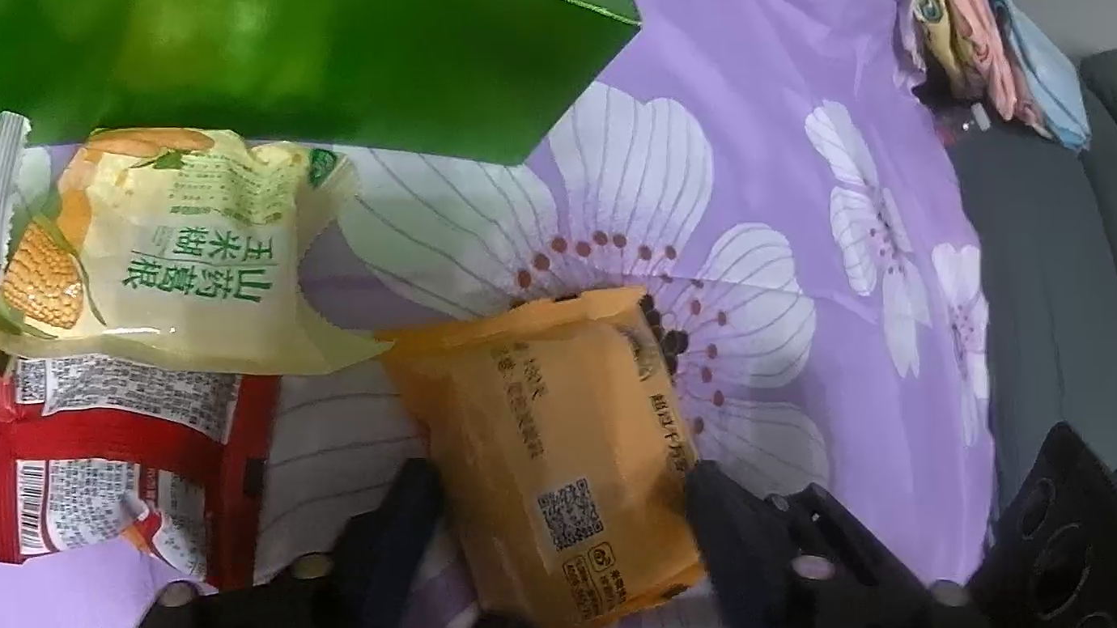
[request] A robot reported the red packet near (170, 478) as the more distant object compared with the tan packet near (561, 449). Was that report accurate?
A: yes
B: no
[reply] B
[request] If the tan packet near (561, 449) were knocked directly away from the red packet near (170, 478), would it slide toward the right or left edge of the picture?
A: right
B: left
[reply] A
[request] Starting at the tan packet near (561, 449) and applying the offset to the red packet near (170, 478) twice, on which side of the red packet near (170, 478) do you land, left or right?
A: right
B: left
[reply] B
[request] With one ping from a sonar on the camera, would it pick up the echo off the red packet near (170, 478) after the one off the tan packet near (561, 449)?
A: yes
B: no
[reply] B
